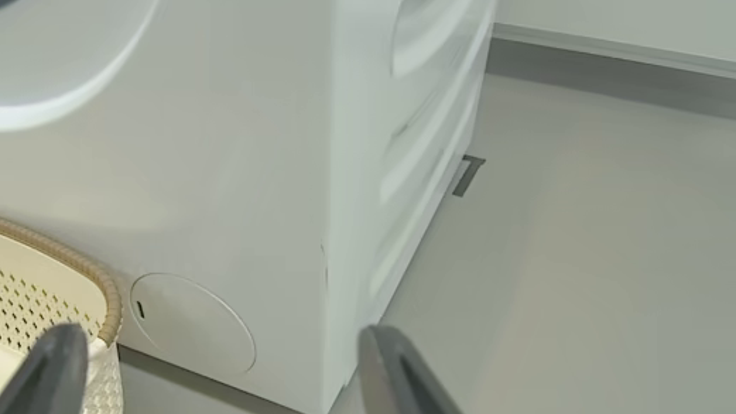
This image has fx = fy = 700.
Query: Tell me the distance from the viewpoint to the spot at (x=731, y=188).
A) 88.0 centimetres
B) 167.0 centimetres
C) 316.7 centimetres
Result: A)
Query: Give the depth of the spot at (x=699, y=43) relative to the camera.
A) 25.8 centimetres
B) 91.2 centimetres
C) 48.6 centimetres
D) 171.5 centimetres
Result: B)
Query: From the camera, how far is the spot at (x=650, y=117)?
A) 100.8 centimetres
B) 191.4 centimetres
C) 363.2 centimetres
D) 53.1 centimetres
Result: A)
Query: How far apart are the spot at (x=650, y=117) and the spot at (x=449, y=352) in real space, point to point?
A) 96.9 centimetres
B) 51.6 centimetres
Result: B)
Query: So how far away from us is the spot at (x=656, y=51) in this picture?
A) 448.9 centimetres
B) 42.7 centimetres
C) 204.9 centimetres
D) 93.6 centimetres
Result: D)
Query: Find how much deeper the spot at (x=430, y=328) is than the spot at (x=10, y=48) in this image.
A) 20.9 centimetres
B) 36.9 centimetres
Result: A)
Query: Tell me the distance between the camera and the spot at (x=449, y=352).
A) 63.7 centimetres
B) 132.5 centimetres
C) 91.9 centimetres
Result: A)
